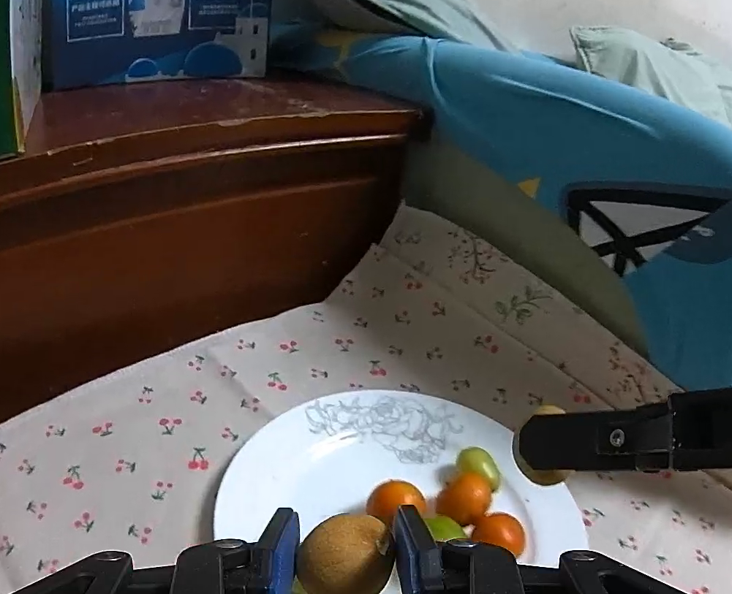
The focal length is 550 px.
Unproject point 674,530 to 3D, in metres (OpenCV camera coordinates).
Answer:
(0.201, 0.141, 0.285)

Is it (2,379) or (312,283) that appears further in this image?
(312,283)

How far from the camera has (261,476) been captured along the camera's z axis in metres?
0.284

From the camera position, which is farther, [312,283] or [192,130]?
[312,283]

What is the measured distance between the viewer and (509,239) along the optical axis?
39.4 cm

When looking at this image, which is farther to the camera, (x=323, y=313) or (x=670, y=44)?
(x=670, y=44)

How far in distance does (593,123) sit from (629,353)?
0.486ft

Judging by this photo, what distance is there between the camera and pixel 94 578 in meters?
0.078

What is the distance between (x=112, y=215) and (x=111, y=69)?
0.272m

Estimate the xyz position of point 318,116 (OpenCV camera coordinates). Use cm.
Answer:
(-3.2, -12.9, 37.2)

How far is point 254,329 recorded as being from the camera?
1.348ft

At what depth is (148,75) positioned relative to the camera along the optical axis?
1.669 feet

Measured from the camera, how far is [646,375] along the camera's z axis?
0.313m

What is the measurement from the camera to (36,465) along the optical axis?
272 millimetres

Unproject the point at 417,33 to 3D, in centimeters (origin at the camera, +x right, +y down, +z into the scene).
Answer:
(5.0, -25.5, 48.0)

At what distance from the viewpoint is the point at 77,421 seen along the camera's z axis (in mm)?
308

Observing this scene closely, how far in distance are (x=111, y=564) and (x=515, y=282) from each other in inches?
13.36

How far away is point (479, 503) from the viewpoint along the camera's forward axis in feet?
0.870

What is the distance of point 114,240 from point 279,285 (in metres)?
0.146

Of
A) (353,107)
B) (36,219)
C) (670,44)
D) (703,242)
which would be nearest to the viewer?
(703,242)

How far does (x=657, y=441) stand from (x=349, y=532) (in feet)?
0.278

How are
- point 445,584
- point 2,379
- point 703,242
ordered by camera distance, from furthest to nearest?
point 2,379, point 703,242, point 445,584

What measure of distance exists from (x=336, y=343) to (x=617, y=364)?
0.684 ft
